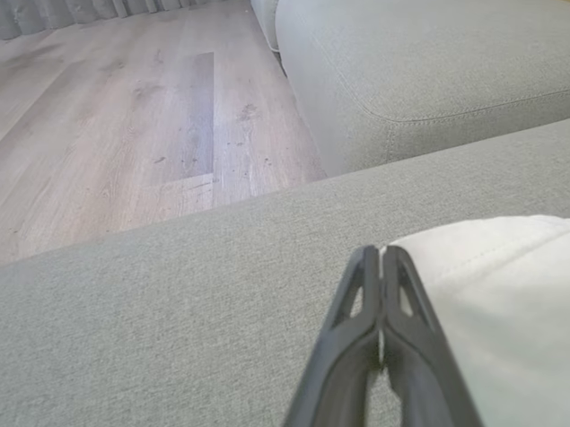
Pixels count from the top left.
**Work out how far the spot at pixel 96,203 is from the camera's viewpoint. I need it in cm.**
120.3 centimeters

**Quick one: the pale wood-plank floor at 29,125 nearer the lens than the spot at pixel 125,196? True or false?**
false

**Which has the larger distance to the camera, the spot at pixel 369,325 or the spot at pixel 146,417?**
the spot at pixel 146,417

